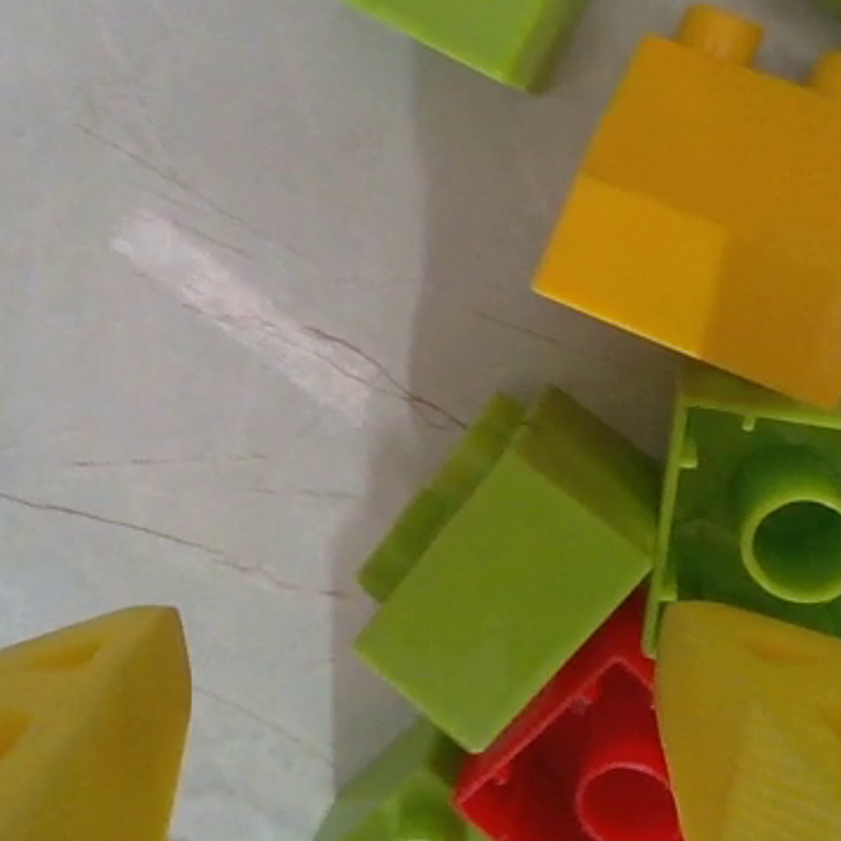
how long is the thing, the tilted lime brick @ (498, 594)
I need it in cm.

Approximately 4.1 cm

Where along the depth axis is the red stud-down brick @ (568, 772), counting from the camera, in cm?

Approximately 11.4 cm

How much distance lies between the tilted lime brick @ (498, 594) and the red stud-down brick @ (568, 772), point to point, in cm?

Approximately 3.3 cm

